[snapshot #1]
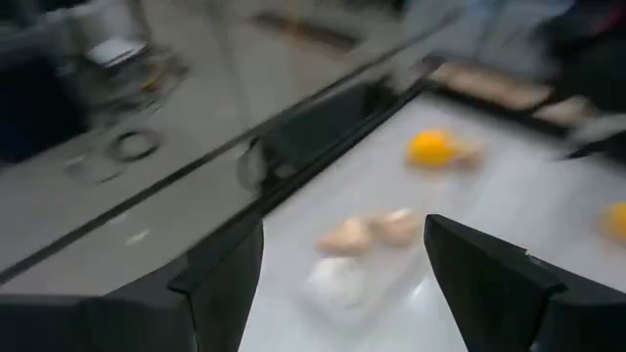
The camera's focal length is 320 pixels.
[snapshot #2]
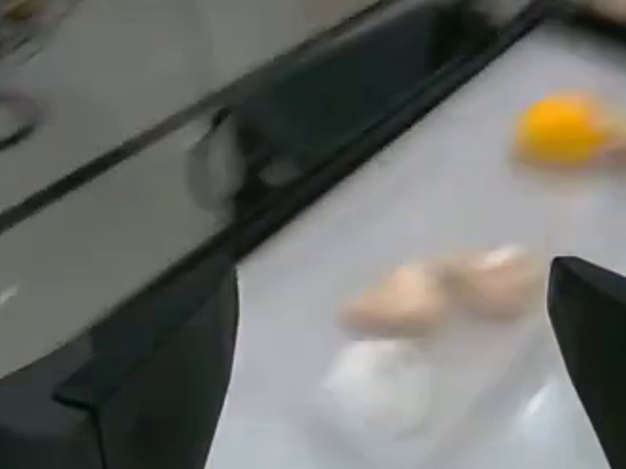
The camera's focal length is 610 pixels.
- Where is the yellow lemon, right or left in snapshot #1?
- Right
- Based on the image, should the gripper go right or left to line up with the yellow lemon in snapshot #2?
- Right
